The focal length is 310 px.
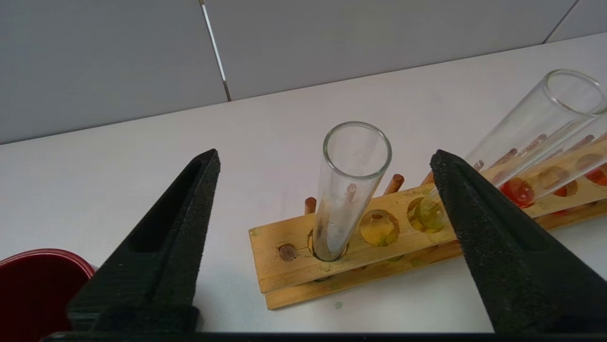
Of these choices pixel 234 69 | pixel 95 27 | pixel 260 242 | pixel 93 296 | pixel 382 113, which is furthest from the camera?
pixel 382 113

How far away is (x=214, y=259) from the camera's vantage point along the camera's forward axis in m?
0.26

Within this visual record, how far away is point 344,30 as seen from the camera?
30.3 centimetres

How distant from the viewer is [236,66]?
1.008ft

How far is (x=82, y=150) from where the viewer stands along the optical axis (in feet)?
1.03

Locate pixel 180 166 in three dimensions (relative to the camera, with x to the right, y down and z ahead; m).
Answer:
(-0.119, -0.002, 0.305)

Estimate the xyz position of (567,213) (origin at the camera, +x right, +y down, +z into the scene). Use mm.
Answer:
(230, 39, 261)

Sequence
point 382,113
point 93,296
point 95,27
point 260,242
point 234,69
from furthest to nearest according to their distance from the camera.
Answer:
point 382,113
point 234,69
point 95,27
point 260,242
point 93,296

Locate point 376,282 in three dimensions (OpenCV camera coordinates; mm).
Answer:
(62, 92, 246)

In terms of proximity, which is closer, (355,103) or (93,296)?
(93,296)

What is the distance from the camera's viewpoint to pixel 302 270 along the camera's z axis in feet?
0.54

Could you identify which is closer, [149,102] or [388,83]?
[149,102]

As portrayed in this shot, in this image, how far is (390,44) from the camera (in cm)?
33.4

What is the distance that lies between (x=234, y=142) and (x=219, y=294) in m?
0.15

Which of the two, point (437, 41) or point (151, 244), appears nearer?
point (151, 244)

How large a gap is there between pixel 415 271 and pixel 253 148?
18.8 centimetres

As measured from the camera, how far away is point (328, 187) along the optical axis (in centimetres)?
11.0

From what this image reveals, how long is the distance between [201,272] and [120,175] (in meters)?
0.13

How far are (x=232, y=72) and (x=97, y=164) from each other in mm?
164

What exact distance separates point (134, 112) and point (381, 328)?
313mm

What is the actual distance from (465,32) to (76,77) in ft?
1.32

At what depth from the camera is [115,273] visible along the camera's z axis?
2.79 inches

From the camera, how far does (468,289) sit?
24.3 centimetres
